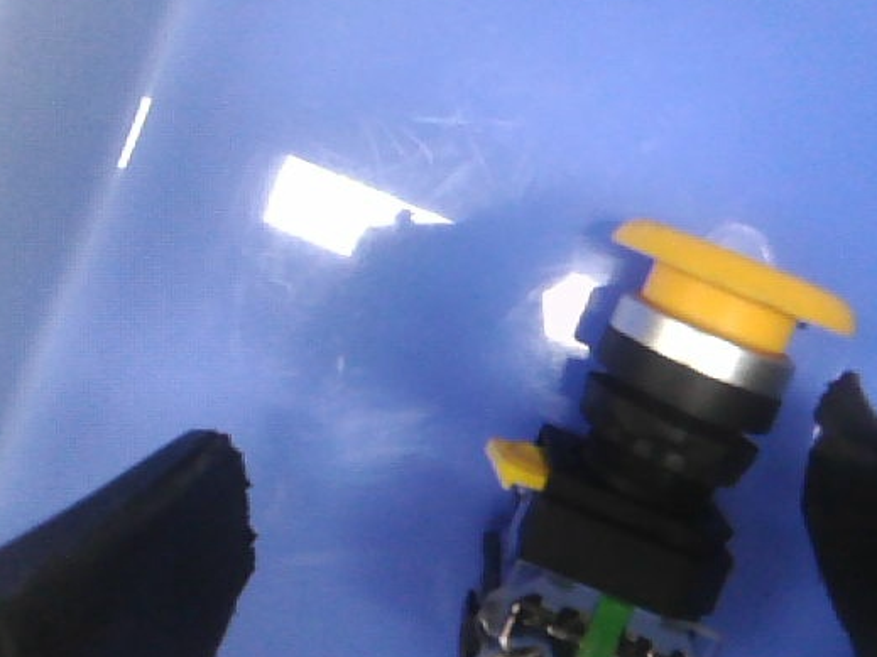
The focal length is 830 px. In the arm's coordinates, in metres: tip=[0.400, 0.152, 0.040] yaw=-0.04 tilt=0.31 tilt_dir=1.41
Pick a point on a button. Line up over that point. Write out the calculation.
Button: pixel (605, 632)
Going straight down, the gripper lands at: (522, 523)
Gap right in the picture ≈ 0.013 m
Gap up in the picture ≈ -0.016 m
Picture right, in the arm's axes = (cos(yaw), sin(yaw)) = (cos(-0.04), sin(-0.04)) = (0.999, -0.040)
Picture up, in the arm's axes = (-sin(yaw), cos(yaw)) = (0.040, 0.999)
Move = gap right × picture right + gap up × picture up = 0.013 × (0.999, -0.040) + (-0.016) × (0.040, 0.999) = (0.012, -0.017) m
New position = tip + move = (0.400, 0.152) + (0.012, -0.017) = (0.412, 0.135) m
Distance to move = √(0.012² + (-0.017)²) = 0.021 m
Lined up before moving (within 0.02 m)? 0.021 ≥ 0.02, so no
